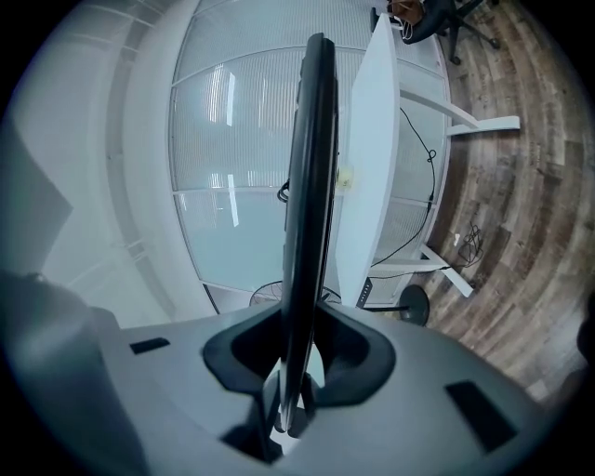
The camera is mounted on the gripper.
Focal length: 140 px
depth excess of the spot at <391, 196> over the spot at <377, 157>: 516 millimetres
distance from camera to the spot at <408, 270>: 693 millimetres
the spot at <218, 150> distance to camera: 843 millimetres
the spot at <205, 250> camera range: 1241 millimetres
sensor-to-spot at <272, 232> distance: 1067 millimetres
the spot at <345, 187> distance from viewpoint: 710 millimetres
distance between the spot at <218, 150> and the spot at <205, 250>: 937 millimetres
